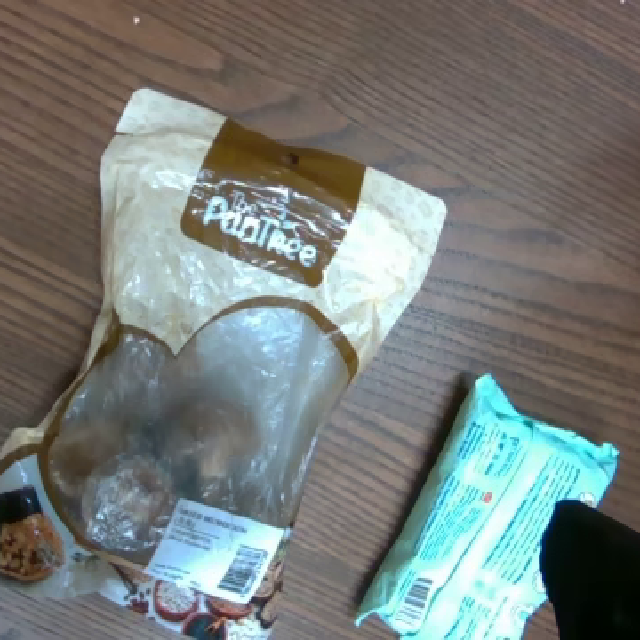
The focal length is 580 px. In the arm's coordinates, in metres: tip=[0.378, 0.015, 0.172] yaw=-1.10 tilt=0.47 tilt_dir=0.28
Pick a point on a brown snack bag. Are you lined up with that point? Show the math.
Brown snack bag: at (271, 240)
Spot straight below the gripper: (228, 404)
Error right in the picture ≈ 0.019 m
Error up in the picture ≈ 0.070 m
Picture right, in the arm's axes = (cos(yaw), sin(yaw)) = (cos(-1.10), sin(-1.10)) = (0.454, -0.891)
Picture up, in the arm's axes = (-sin(yaw), cos(yaw)) = (0.891, 0.454)
Move = error right × picture right + error up × picture up = 0.019 × (0.454, -0.891) + 0.070 × (0.891, 0.454) = (0.071, 0.015) m
Goal = tip + move = (0.378, 0.015) + (0.071, 0.015) = (0.449, 0.030) m
Distance to move = √(0.071² + 0.015²) = 0.073 m
Lined up (within 0.02 m)? 0.073 ≥ 0.02, so no
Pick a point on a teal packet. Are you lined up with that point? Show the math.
Teal packet: at (457, 589)
Spot straight below the gripper: (228, 404)
Error right in the picture ≈ 0.106 m
Error up in the picture ≈ -0.088 m
Picture right, in the arm's axes = (cos(yaw), sin(yaw)) = (cos(-1.10), sin(-1.10)) = (0.454, -0.891)
Picture up, in the arm's axes = (-sin(yaw), cos(yaw)) = (0.891, 0.454)
Move = error right × picture right + error up × picture up = 0.106 × (0.454, -0.891) + (-0.088) × (0.891, 0.454) = (-0.030, -0.134) m
Goal = tip + move = (0.378, 0.015) + (-0.030, -0.134) = (0.348, -0.119) m
Distance to move = √((-0.030)² + (-0.134)²) = 0.137 m
Lined up (within 0.02 m)? 0.137 ≥ 0.02, so no
